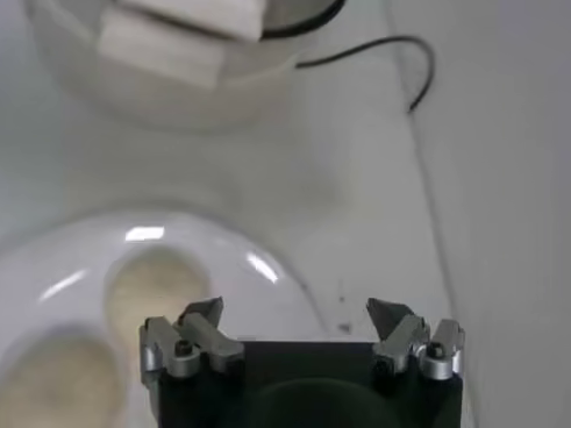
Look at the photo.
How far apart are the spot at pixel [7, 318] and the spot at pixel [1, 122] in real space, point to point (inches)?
Looks like 6.5 in.
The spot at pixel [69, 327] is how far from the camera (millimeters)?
286 mm from the camera.
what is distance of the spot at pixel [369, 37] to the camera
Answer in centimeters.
Roughly 49.3 cm.
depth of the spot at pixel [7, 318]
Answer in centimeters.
It's roughly 27.0 cm from the lens.
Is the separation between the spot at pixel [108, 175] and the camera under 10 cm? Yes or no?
No
